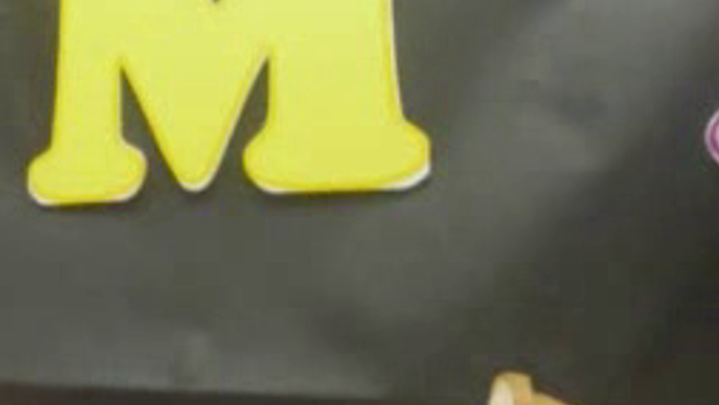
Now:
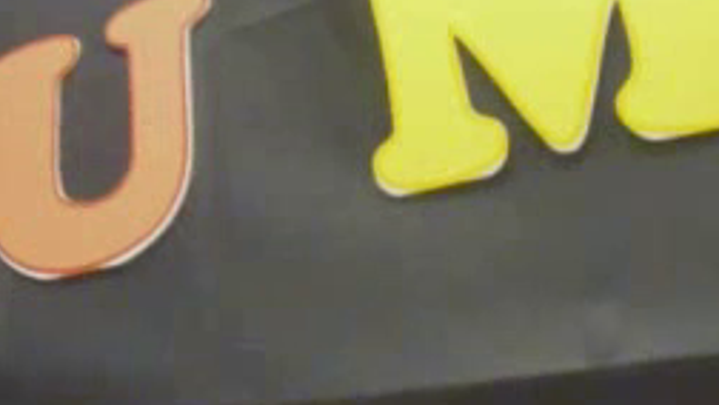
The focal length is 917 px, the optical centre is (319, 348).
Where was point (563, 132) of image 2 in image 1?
[193, 172]
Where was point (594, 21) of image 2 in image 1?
[244, 73]
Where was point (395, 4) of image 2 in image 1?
[78, 28]
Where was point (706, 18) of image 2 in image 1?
[343, 87]
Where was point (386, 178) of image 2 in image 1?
[36, 186]
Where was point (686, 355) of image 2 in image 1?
[252, 389]
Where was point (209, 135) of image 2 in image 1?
out of view
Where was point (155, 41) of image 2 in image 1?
out of view
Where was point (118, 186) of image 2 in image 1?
out of view
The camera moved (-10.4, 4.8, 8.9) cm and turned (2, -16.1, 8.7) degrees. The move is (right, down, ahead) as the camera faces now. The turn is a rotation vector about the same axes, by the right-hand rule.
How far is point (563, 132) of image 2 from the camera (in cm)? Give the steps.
In image 1: (193, 172)
Lens distortion: too large to triangulate
Depth by eye ≈ 65.7 cm
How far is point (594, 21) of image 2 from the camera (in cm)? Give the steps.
In image 1: (244, 73)
Lens distortion: too large to triangulate
Depth by eye ≈ 63.7 cm
